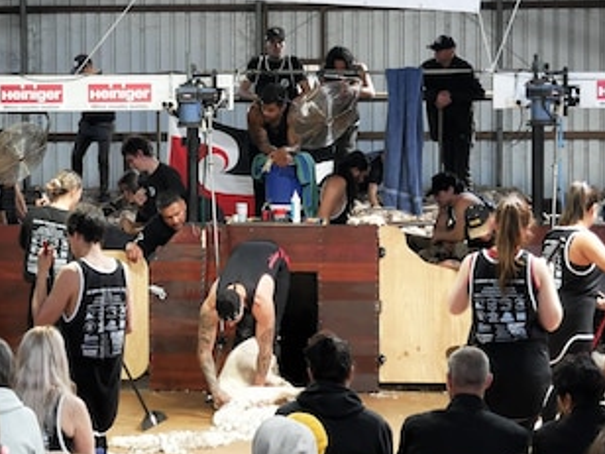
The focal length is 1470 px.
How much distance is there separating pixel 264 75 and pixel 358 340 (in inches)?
82.1

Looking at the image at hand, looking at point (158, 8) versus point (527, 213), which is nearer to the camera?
point (527, 213)

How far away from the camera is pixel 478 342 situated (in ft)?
22.5

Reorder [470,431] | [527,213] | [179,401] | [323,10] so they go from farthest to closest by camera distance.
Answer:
[323,10] → [179,401] → [527,213] → [470,431]

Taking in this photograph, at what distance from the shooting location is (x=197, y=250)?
10.5m

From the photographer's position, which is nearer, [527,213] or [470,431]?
[470,431]

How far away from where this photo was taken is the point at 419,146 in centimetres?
1182

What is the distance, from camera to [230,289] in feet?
30.6

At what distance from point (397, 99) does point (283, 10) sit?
1039 centimetres

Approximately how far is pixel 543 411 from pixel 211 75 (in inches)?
168

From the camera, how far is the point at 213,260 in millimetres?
10442

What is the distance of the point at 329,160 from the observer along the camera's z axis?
12663mm

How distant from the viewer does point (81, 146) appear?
13190mm

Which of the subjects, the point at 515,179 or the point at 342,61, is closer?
the point at 342,61

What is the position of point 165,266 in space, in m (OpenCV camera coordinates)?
(-0.98, 0.28, 10.51)

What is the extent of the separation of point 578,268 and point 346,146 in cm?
505

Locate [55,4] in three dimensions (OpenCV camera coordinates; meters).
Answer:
(-3.74, -3.37, 22.00)

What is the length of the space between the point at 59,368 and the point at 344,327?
5.20 metres

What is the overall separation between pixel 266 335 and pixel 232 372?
471 millimetres

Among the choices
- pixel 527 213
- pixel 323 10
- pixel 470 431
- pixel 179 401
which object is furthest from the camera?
pixel 323 10

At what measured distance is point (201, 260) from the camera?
10.5 metres

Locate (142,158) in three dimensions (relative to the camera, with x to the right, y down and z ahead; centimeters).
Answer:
(-120, -52, 1095)

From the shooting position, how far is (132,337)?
10.9 m
